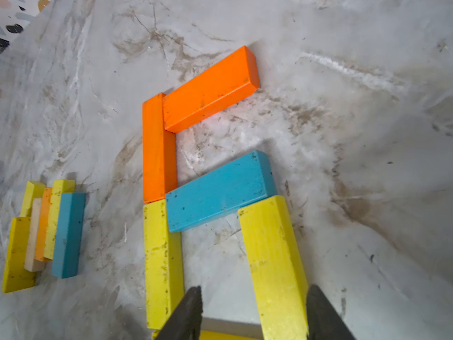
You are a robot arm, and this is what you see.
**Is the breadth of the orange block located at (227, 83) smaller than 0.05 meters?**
Yes.

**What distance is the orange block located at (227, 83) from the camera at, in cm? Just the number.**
16.9

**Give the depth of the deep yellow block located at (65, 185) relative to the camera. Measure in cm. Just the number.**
29.0

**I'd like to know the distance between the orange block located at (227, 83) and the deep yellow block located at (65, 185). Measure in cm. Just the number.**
25.9

